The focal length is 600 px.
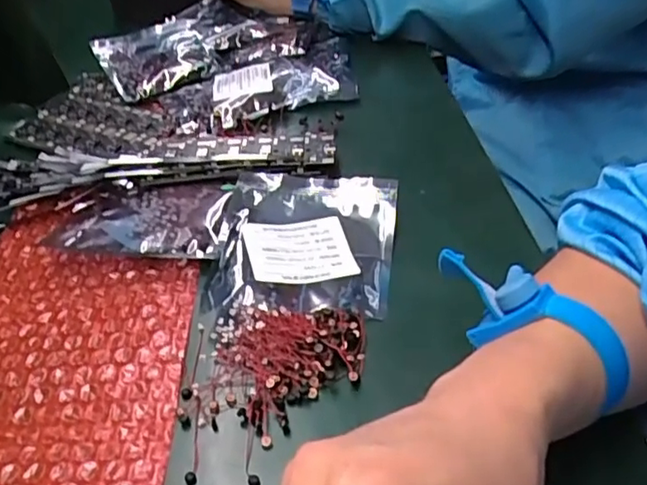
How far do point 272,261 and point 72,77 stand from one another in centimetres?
36.6

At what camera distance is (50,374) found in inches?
11.33

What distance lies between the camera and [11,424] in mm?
272

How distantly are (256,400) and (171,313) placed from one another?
0.255 ft

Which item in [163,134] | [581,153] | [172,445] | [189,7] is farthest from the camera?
[581,153]

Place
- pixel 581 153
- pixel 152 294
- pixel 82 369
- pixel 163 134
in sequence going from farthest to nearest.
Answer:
pixel 581 153
pixel 163 134
pixel 152 294
pixel 82 369

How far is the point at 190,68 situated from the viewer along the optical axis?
0.526 metres

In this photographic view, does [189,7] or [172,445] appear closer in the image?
[172,445]

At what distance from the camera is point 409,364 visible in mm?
288

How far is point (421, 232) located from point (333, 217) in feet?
0.172

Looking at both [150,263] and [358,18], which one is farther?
[358,18]

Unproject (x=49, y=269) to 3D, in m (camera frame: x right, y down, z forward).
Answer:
(-0.164, 0.016, 0.354)

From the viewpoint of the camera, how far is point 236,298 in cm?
30.5

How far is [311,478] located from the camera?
141 mm

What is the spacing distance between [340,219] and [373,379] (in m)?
0.108

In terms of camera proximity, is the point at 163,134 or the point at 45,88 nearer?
the point at 163,134

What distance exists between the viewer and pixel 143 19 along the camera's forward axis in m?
0.658

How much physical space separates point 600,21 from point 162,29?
410 mm

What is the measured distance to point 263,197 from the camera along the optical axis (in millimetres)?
367

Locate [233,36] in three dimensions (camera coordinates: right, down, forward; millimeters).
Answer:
(-86, -196, 567)

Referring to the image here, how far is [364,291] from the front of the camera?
1.054ft

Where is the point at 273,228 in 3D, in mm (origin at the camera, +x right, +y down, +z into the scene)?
(-29, -8, 349)

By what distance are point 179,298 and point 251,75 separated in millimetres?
254
